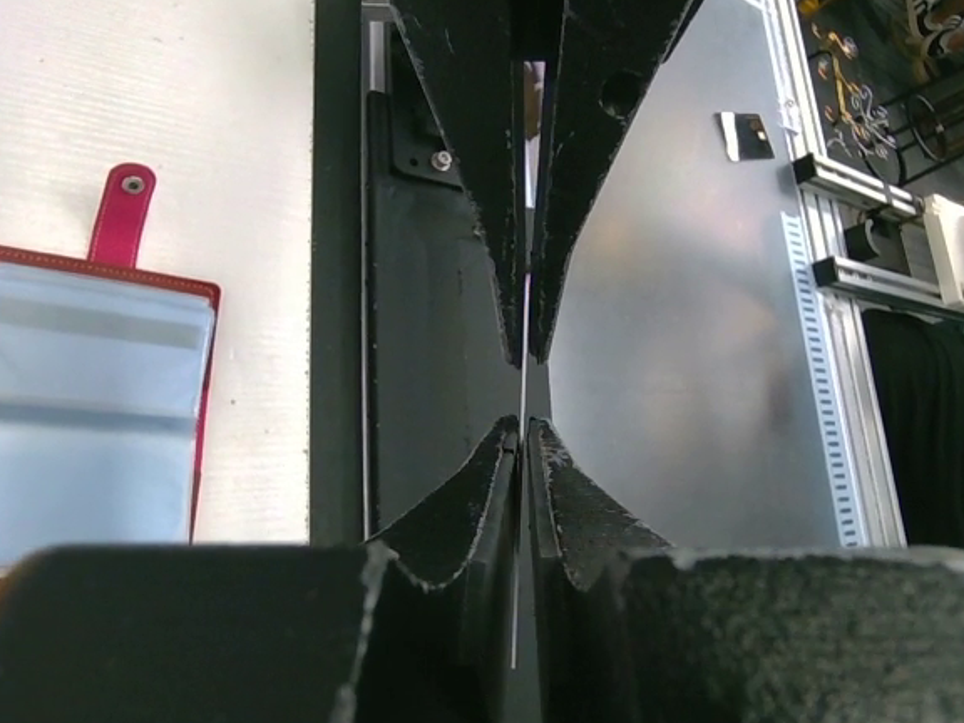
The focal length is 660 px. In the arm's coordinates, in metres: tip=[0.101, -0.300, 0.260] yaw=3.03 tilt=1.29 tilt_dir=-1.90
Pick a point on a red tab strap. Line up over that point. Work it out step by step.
Red tab strap: at (131, 183)
Where the gripper would land: (242, 518)
Error right in the image ≈ -0.080 m
Error up in the image ≈ 0.156 m
Image right, in the arm's axes = (cos(yaw), sin(yaw)) = (cos(3.03), sin(3.03)) = (-0.994, 0.111)
Image up, in the arm's axes = (-sin(yaw), cos(yaw)) = (-0.111, -0.994)
Move = error right * image right + error up * image up = -0.080 * (-0.994, 0.111) + 0.156 * (-0.111, -0.994) = (0.062, -0.164) m
New position = tip + move = (0.101, -0.300) + (0.062, -0.164) = (0.163, -0.464) m
Distance to move = sqrt(0.062^2 + (-0.164)^2) = 0.175 m
Lined up to begin with (within 0.02 m)? 0.175 >= 0.02, so no
